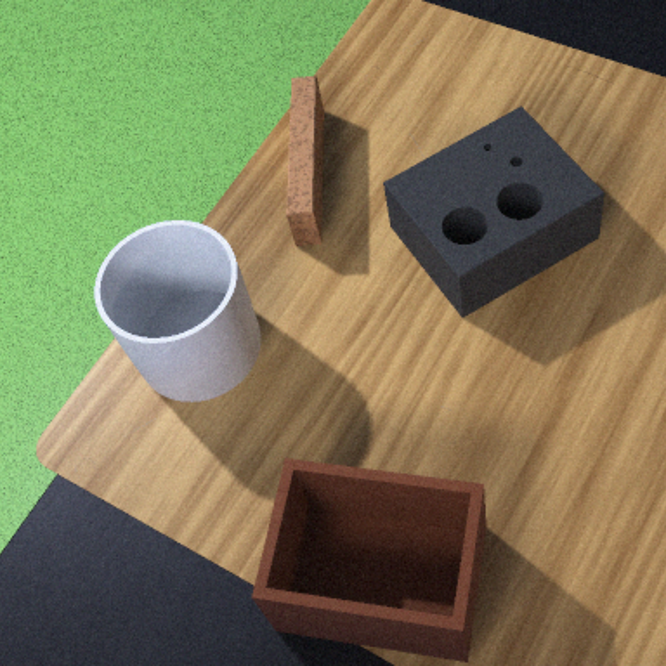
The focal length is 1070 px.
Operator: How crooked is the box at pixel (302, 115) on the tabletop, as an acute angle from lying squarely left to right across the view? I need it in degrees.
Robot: 89
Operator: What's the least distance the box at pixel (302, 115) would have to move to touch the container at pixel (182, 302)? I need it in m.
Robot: 0.05
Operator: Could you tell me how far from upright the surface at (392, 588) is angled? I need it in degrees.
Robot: 90
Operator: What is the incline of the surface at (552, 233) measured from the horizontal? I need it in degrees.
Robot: 89
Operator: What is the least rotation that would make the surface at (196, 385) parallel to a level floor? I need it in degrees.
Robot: 88
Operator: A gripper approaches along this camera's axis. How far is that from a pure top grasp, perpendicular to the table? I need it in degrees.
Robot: 31
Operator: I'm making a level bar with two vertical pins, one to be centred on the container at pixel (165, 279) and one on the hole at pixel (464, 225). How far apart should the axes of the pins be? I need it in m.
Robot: 0.18
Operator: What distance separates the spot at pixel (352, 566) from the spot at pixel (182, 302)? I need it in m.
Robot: 0.21
